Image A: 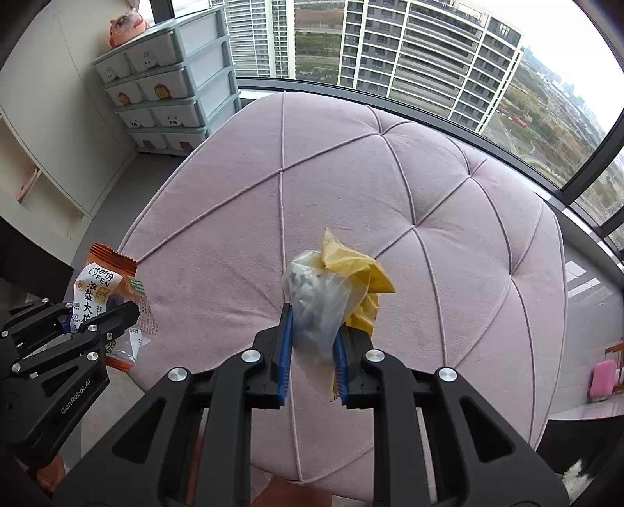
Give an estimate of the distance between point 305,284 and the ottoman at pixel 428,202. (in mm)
230 millimetres
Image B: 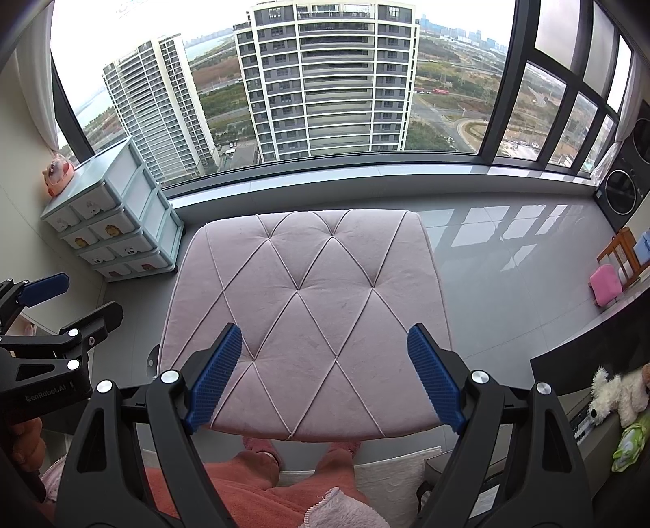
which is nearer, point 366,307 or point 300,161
point 366,307
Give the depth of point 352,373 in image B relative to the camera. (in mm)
427 millimetres
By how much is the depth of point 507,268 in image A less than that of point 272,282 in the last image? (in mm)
301 millimetres
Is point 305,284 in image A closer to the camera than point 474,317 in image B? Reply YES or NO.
YES
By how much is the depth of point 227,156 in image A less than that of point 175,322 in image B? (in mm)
201 millimetres
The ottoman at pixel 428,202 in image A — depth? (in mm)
270 millimetres
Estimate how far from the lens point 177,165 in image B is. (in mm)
1456 millimetres
